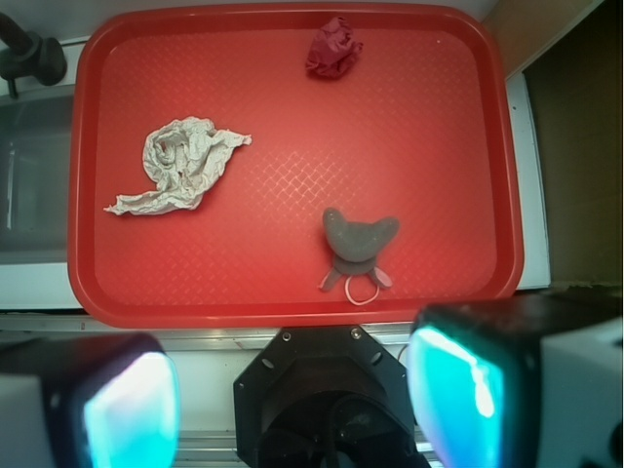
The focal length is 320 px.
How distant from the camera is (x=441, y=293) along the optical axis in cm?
29.9

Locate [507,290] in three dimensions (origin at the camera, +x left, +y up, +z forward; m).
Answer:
(-0.195, -0.048, 0.288)

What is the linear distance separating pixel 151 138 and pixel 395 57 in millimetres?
250

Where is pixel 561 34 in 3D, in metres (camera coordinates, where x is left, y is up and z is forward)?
(-0.218, 0.168, 0.233)

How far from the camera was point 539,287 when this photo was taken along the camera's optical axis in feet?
1.01

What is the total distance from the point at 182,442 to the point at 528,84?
1.625 ft

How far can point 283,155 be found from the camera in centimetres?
30.3

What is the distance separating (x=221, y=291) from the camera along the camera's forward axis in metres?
0.29

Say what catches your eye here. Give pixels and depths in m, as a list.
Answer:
- gray animal [357,244]: 0.251 m

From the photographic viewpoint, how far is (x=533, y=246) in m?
0.31

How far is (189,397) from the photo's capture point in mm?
285

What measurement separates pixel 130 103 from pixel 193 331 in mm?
226

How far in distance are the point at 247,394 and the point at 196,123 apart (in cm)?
23.6

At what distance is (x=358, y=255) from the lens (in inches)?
9.99

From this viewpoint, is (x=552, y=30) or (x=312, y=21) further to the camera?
(x=312, y=21)

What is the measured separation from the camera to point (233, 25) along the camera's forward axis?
0.31 metres
